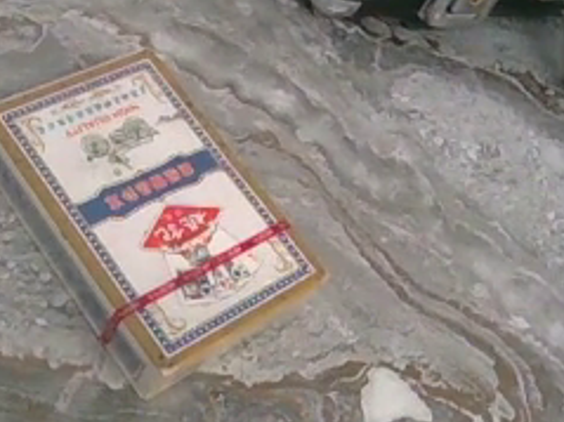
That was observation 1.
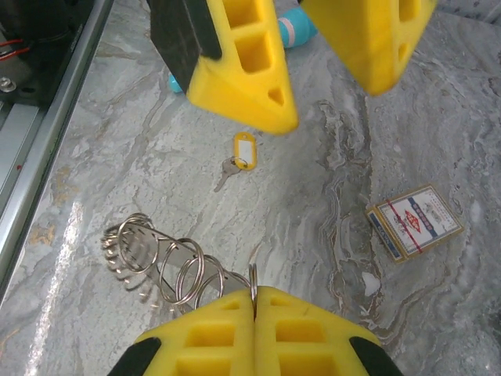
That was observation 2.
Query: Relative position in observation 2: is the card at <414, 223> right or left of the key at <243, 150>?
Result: Right
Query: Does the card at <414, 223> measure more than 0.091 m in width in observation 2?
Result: No
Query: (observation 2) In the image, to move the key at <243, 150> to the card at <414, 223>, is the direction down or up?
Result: Down
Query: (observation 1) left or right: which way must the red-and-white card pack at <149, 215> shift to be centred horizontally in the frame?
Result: Right
